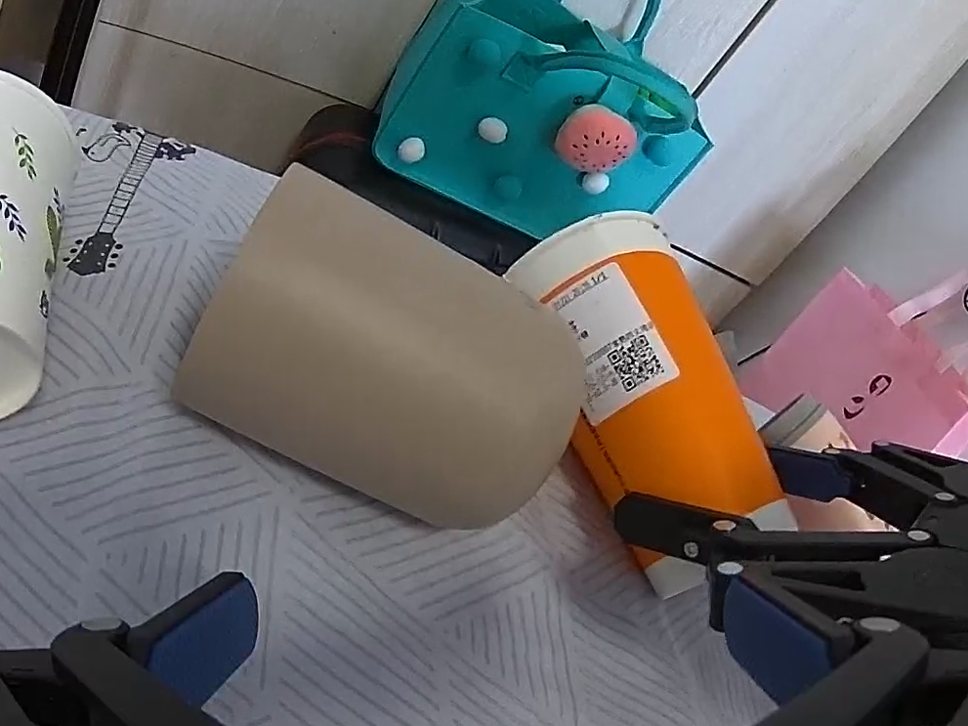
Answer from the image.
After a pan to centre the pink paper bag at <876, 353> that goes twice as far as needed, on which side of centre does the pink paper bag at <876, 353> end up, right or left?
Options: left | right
left
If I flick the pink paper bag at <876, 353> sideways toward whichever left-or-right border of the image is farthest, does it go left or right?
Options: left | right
left
